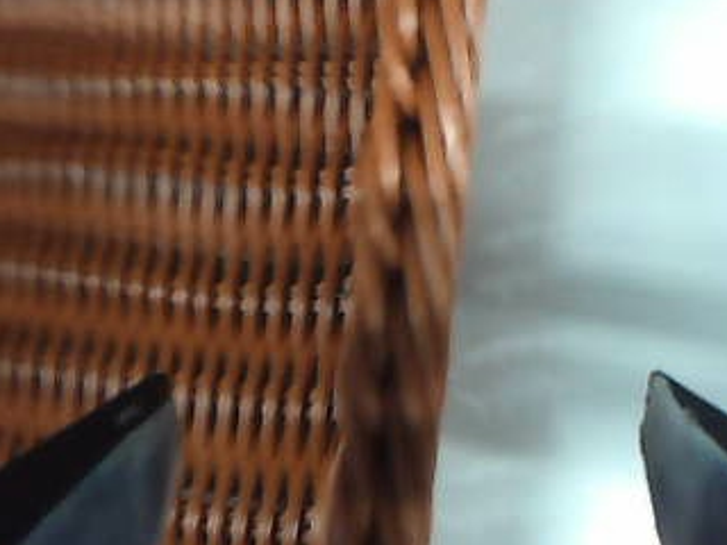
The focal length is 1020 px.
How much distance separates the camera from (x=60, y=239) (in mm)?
227

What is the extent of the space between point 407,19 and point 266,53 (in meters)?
0.072

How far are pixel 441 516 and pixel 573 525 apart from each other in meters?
0.027

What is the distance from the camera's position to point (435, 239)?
0.147 metres

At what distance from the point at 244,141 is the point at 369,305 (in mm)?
78

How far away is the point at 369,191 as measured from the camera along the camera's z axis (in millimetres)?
149

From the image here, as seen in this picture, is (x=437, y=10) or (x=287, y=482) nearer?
(x=437, y=10)

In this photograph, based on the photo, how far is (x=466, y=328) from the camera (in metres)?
0.211

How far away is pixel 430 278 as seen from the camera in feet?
0.481

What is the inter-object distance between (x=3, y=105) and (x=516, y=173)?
0.117 metres

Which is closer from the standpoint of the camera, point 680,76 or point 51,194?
point 680,76

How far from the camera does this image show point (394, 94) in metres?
0.148

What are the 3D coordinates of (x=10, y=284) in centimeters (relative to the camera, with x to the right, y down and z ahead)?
(-7.7, 0.2, 23.0)

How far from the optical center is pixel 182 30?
8.64 inches

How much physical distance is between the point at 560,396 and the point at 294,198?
0.067 m

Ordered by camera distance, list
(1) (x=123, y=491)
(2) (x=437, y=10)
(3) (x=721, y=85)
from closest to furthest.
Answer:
(1) (x=123, y=491), (2) (x=437, y=10), (3) (x=721, y=85)

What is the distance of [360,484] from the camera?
0.481 ft

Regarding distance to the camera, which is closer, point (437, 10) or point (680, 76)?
point (437, 10)

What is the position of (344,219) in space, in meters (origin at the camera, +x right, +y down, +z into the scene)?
(-0.004, -0.011, 0.209)

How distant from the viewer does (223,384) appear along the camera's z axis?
0.214 m

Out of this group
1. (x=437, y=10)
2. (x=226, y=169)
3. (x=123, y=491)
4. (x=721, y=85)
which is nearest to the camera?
(x=123, y=491)

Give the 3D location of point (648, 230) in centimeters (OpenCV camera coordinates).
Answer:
(5.6, -0.8, 19.7)

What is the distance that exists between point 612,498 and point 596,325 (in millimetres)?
33
